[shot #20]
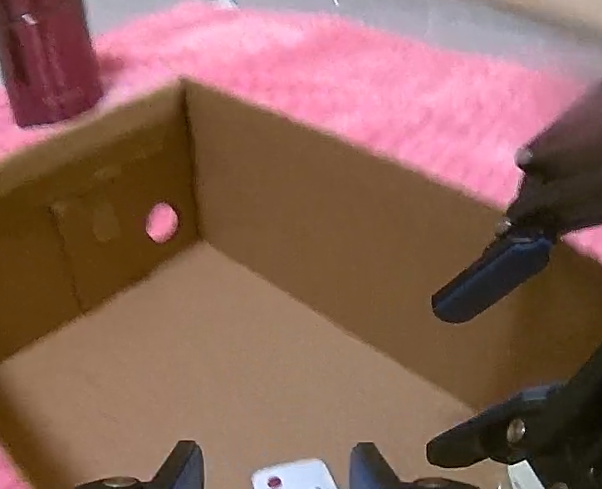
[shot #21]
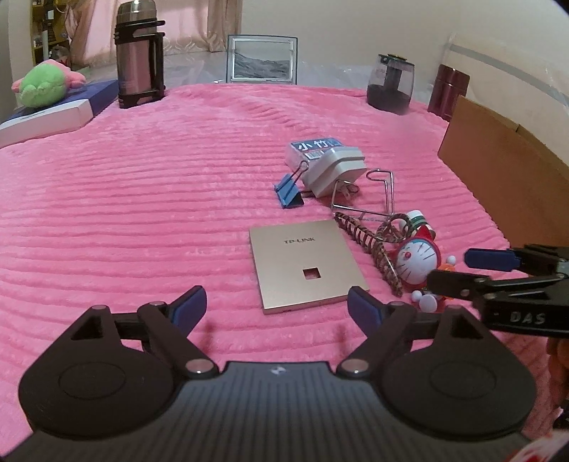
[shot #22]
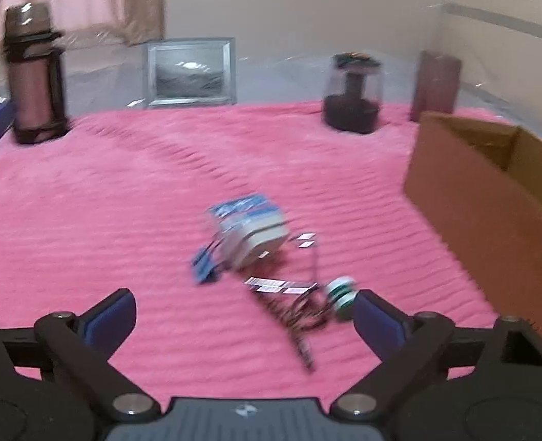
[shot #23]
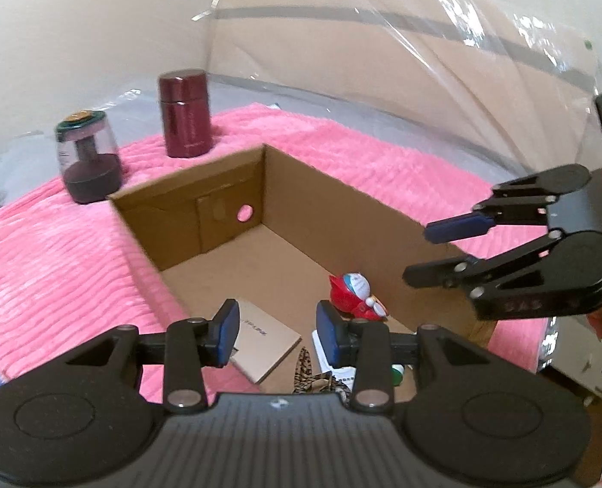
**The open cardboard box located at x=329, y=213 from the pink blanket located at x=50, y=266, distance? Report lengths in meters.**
0.399

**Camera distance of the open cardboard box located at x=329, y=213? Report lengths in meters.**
0.369

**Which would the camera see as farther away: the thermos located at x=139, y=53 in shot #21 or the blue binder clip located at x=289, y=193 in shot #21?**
thermos

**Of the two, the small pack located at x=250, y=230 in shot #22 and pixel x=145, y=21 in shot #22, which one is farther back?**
pixel x=145, y=21 in shot #22

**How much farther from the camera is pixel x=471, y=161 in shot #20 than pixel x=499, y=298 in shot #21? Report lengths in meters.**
0.425

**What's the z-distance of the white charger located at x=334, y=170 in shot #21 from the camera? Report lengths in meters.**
0.265

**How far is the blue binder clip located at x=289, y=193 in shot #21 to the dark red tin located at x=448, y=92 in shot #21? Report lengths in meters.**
0.713

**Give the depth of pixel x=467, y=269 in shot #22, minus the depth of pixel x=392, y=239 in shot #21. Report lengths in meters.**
0.174

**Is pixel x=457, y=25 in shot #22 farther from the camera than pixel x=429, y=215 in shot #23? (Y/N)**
Y

